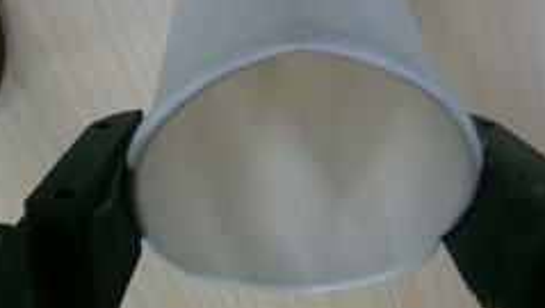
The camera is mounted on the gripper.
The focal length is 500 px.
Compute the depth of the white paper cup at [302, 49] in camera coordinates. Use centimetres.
about 5.9 cm
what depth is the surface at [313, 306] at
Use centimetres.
about 25.4 cm
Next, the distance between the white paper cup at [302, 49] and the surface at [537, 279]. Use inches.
about 1.7 in
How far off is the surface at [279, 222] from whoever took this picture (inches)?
about 3.6 in
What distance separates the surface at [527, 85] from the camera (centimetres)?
about 19.4 cm
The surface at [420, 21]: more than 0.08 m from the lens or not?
yes
